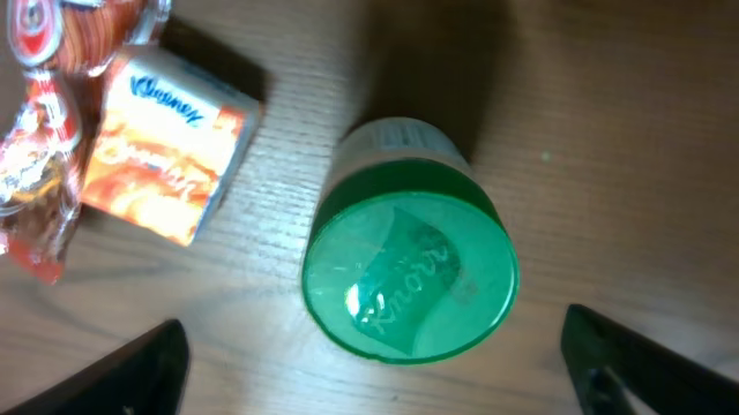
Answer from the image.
How wide does the green-printed label measure (inches)? Answer in JSON.
Answer: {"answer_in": 0.8}
What's the camera depth reading for the green-printed label (inches)? Answer in JSON.
Answer: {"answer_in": 3.8}
